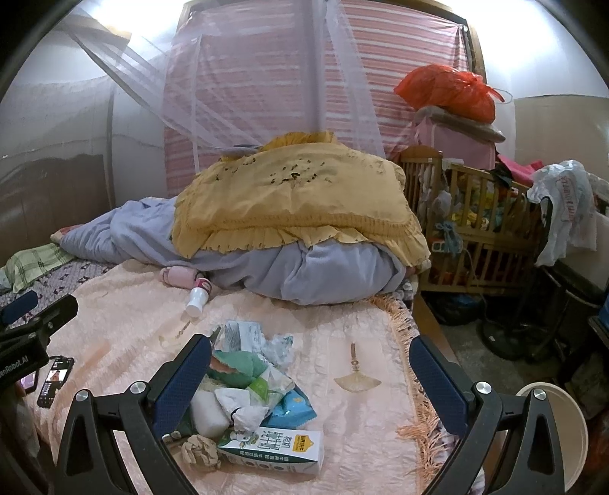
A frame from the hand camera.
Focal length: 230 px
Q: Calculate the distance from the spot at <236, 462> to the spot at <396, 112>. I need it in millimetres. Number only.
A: 1845
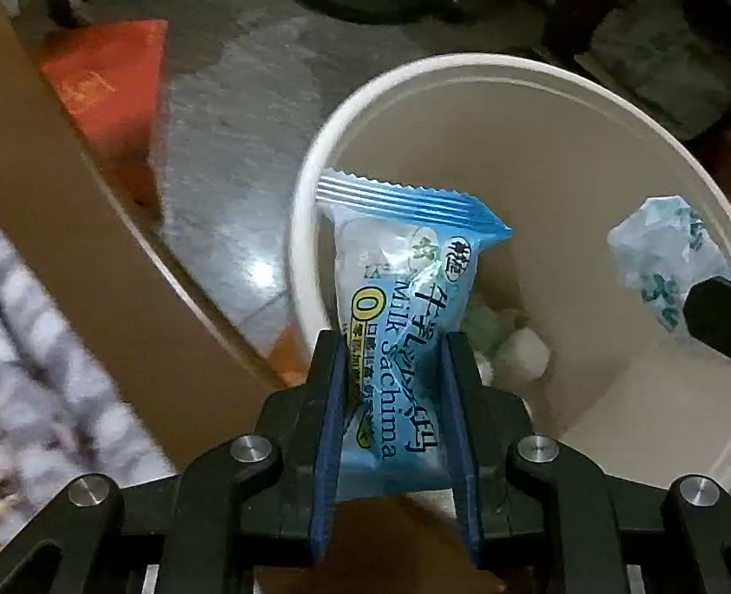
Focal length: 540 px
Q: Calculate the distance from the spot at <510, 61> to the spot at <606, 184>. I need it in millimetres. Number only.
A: 109
